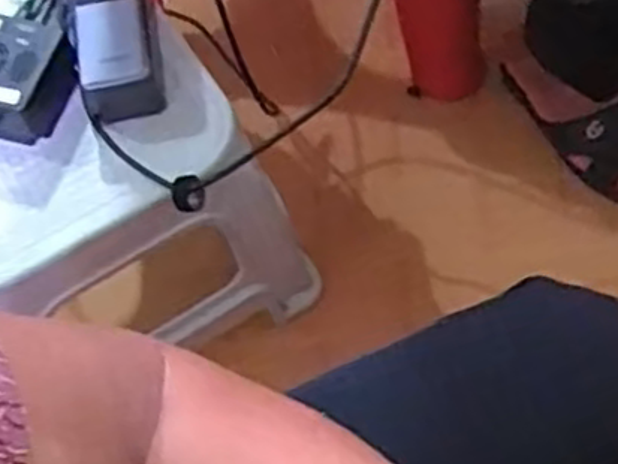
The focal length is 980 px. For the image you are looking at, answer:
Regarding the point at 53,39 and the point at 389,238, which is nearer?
the point at 53,39

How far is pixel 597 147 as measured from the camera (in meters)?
0.991

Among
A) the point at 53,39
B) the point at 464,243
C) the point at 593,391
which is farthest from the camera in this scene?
the point at 464,243

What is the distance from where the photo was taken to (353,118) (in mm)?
1075

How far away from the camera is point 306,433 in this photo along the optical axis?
0.348 meters

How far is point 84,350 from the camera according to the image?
35.2 cm

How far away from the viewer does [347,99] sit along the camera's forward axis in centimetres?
107.8

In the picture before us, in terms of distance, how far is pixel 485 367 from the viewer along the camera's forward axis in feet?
1.527

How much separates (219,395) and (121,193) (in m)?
0.397

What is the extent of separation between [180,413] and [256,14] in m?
0.757

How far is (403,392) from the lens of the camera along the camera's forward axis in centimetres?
46.6

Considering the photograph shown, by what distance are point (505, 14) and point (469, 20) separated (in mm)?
109

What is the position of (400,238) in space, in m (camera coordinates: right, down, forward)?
(0.095, 0.007, 1.016)

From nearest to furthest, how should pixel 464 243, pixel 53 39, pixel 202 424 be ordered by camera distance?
1. pixel 202 424
2. pixel 53 39
3. pixel 464 243

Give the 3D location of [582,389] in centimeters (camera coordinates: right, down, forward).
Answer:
(12.7, 7.3, 45.4)

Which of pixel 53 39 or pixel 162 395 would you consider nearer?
pixel 162 395

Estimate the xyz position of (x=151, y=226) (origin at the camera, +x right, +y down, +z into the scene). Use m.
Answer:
(-0.117, -0.004, 0.737)

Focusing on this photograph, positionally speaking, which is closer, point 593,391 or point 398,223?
point 593,391

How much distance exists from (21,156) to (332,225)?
0.372 m

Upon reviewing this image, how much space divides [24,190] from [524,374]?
427mm

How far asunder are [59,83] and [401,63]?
44.2 cm

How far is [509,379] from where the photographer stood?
0.463 meters

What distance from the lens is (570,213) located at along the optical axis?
1.009 meters
